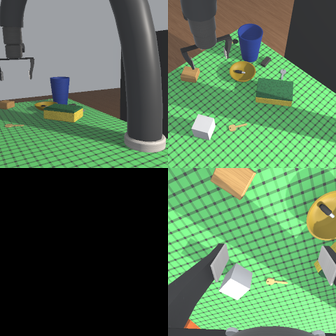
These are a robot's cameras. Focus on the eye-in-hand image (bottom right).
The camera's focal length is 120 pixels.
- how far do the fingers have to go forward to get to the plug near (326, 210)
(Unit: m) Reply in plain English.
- Depth-wise, along the approach, the plug near (326, 210) lies in front of the fingers by 0.104 m.
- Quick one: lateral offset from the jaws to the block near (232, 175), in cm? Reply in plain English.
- To line the gripper up with the block near (232, 175), it needs to move 5.8 cm left.
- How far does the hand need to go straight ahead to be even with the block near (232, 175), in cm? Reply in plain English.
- The along-axis distance from the fingertips to the block near (232, 175) works out to 9.3 cm.
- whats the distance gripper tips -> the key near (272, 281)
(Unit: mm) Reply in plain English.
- The gap between the jaw tips and the key near (272, 281) is about 195 mm.
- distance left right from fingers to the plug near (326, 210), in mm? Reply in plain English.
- In the left-right direction, the plug near (326, 210) is displaced from the claw by 88 mm right.
